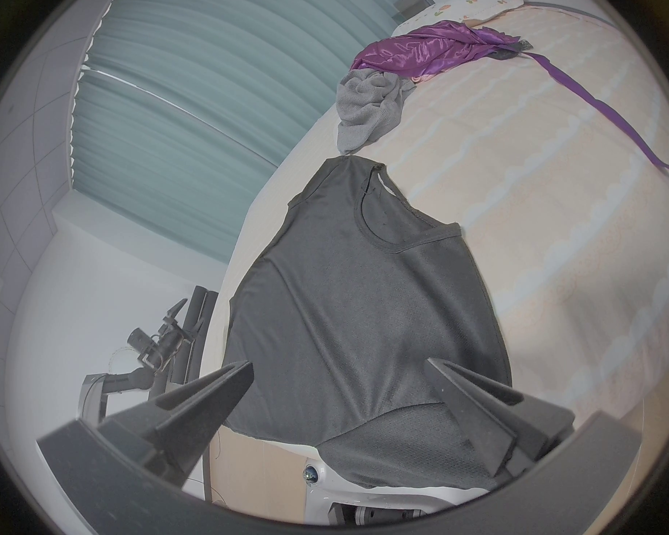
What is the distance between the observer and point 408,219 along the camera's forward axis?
18.6 centimetres

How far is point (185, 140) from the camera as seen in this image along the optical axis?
3.854ft

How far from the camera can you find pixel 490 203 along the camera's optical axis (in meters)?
0.133

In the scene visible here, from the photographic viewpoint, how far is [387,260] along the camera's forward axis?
19.3 cm

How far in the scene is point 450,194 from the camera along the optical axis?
0.551 ft

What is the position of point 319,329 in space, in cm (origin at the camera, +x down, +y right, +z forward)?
(7.7, -1.8, 22.7)

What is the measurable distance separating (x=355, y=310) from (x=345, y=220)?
0.477 ft

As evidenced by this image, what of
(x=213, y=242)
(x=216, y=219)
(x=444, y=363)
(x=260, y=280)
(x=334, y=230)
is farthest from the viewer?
(x=213, y=242)

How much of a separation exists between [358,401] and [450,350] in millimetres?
93

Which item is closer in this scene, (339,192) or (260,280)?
(339,192)

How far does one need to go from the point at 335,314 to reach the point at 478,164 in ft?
0.754

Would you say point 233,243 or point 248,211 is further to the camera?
point 233,243

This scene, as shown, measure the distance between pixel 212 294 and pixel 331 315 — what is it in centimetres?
249.7

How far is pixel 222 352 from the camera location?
20.52 inches

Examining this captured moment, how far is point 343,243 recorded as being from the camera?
26.5 cm

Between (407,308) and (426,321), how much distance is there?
22 mm

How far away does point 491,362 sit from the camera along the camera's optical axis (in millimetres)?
90

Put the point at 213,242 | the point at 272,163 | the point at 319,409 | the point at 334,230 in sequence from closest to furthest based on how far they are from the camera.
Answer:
1. the point at 319,409
2. the point at 334,230
3. the point at 272,163
4. the point at 213,242

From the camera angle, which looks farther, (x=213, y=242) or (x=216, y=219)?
(x=213, y=242)

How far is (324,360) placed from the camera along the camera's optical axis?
0.199 metres

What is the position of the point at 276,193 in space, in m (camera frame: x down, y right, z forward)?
(-0.329, -0.257, 0.787)

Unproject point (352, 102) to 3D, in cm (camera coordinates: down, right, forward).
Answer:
(-33.3, 3.6, 30.4)

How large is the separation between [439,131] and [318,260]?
0.865ft
